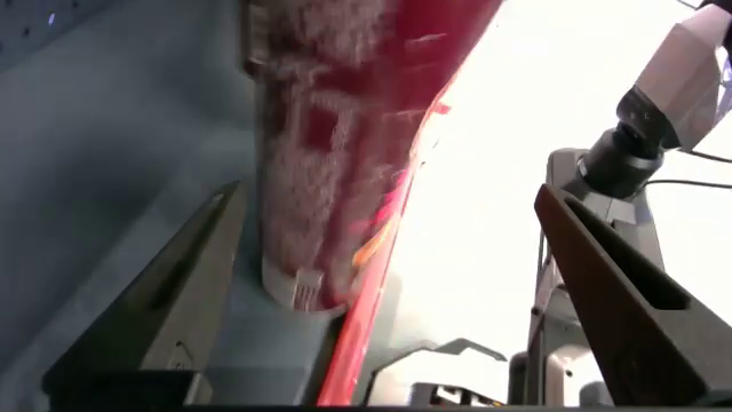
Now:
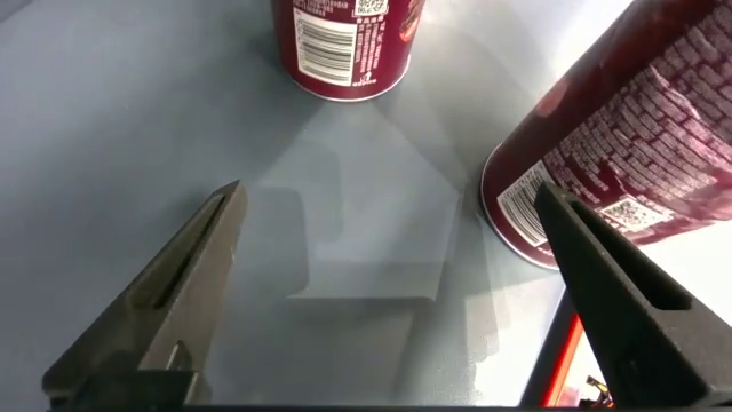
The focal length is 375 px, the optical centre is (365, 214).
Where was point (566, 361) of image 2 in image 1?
[333, 359]
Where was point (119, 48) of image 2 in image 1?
out of view
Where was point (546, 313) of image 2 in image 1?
[317, 328]
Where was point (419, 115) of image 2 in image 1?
hidden
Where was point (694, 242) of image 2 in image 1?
[421, 261]
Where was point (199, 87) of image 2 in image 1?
[32, 208]
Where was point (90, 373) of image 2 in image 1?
on the gripper
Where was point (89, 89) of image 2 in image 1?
out of view
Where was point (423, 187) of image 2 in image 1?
hidden
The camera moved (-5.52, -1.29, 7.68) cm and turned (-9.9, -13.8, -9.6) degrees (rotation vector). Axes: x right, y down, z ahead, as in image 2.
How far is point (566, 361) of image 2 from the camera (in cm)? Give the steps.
Match in image 1: (333, 359)
Lens distortion: small
Corrected for the turn = (333, 359) rotated by (9.9, 13.8, 9.6) degrees = (406, 289)
Parallax in x = 406 − 566 = -160 px
Pixels from centre = 406 − 365 = 41 px
Depth = (focal length × move right − pixels from centre × move ahead) ÷ parallax = (375 × (-5.52) − 41 × 7.68) ÷ (-160) = (-2070 − 314.88) ÷ (-160) = -2384.88 ÷ (-160) = 14.9 cm
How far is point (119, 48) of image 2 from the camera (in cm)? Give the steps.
Match in image 1: out of view, so can't triangulate
Depth ≈ 18.1 cm
